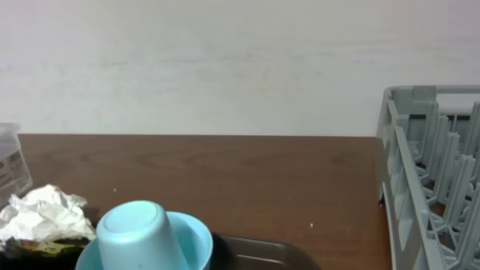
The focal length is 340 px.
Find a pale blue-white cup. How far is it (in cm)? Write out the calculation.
Position in the image: (145, 268)
Endpoints: (102, 261), (177, 240)
Apparent span = √((177 - 102)² + (261 - 240)²) = 78 px
Actual span ≈ 6.1 cm
Depth = focal length × actual span / apparent span = 340 × 6.1 / 78 = 26.6 cm
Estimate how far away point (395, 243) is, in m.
0.294
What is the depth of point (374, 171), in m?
0.492
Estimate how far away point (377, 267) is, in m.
0.332
